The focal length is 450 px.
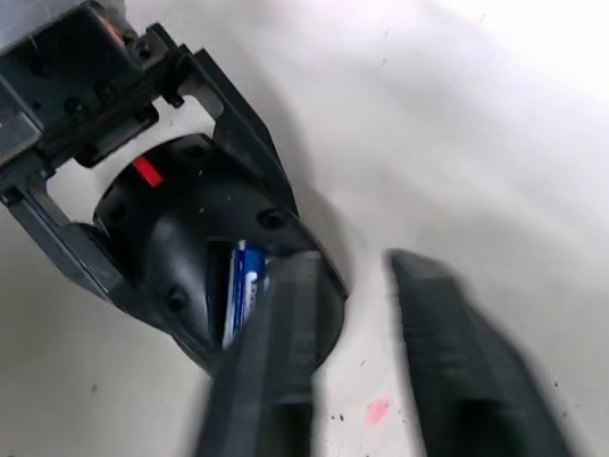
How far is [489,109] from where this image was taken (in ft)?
0.609

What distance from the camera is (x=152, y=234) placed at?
15.1cm

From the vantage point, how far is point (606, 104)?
180 mm

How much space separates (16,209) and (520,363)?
0.494 feet

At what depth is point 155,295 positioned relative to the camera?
14.8cm

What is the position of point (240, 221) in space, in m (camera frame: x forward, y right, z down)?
(0.150, -0.022, -0.002)

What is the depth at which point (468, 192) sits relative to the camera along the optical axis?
17.2cm

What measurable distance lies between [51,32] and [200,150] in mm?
59

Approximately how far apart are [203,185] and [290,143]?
0.050m

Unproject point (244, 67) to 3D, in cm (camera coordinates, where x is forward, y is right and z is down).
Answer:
(21.0, -2.8, -7.6)

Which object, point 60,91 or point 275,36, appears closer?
point 60,91

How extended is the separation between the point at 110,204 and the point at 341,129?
9.7 centimetres

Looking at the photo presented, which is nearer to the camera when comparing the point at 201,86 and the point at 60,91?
the point at 60,91

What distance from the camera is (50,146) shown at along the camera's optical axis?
143 mm

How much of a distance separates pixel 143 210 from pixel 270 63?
3.89 inches

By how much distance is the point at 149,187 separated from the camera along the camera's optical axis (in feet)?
0.518

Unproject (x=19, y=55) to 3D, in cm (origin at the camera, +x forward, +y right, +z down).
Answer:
(13.5, -8.7, -5.3)

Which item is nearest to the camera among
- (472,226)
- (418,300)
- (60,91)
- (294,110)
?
(418,300)

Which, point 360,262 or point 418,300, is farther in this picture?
point 360,262

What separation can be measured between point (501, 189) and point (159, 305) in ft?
0.436

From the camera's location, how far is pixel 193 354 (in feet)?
0.481

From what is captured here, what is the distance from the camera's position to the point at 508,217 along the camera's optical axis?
0.166 metres

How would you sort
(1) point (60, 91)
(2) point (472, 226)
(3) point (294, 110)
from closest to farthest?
(1) point (60, 91), (2) point (472, 226), (3) point (294, 110)
